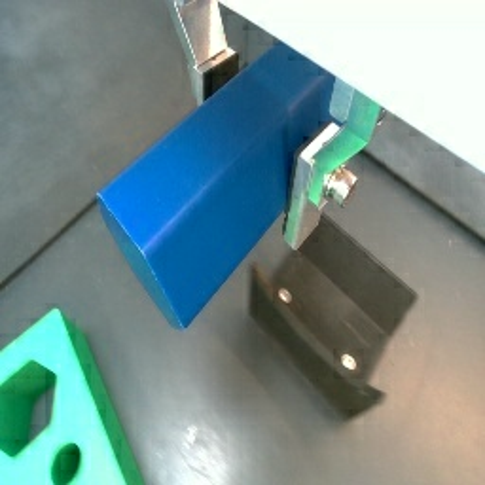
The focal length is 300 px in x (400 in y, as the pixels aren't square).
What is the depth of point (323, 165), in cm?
11.8
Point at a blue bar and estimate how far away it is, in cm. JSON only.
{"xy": [186, 213], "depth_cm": 10.1}
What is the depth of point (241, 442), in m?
0.26
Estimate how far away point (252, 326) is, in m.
0.30
